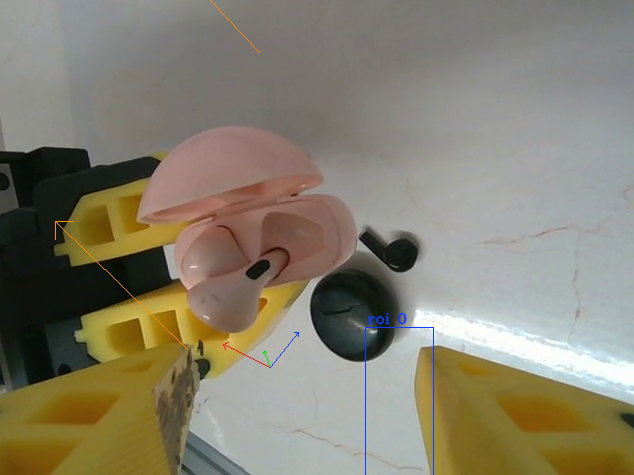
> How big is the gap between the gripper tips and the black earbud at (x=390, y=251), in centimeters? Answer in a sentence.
From the fingertips, the distance to the black earbud at (x=390, y=251) comes to 12.8 cm.
